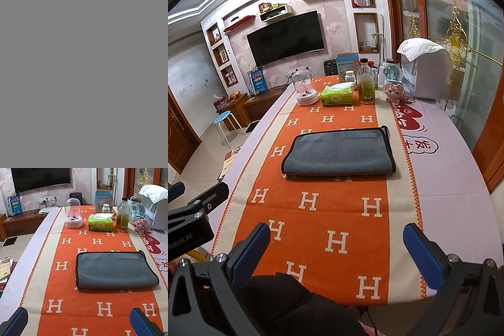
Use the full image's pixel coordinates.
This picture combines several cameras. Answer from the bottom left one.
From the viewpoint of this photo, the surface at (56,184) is 1988 mm away.
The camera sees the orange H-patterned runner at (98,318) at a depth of 304 mm.
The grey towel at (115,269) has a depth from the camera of 437 mm.
